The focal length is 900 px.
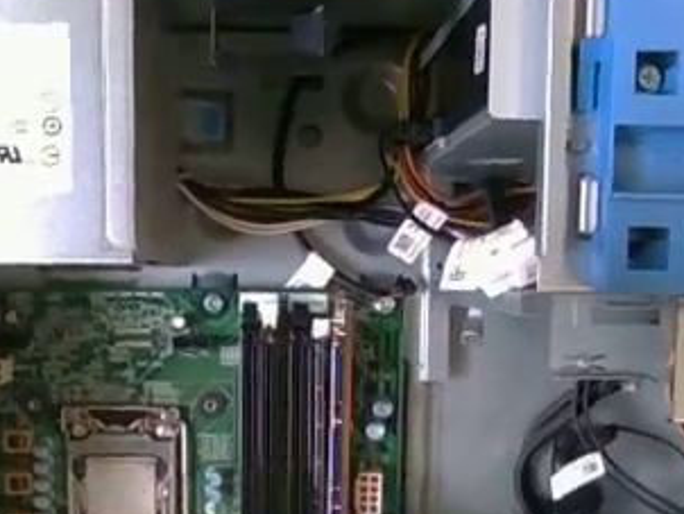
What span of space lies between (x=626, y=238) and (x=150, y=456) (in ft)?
0.73

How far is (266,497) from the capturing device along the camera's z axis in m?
0.37

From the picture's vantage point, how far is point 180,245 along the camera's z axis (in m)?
0.36

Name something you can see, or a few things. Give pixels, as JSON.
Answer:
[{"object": "ram", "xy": [343, 478]}]

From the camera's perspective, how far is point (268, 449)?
0.37m

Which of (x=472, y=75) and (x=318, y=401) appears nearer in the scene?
(x=472, y=75)

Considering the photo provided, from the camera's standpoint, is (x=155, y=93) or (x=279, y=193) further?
(x=279, y=193)

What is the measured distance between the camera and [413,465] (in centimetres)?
39.4

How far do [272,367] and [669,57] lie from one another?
19.8 cm

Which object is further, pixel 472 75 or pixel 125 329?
pixel 125 329

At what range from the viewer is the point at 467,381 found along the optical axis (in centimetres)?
40.2

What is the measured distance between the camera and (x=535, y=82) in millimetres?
241

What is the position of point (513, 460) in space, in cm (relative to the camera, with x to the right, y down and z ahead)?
(7.7, 9.2, 40.3)

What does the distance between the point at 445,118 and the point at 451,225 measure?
0.07 metres

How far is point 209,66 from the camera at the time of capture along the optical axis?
388mm

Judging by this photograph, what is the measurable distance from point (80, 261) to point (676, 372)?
0.16 meters

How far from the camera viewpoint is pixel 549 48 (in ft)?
0.78

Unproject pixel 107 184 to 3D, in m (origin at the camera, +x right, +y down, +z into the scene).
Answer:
(-0.061, -0.019, 0.232)
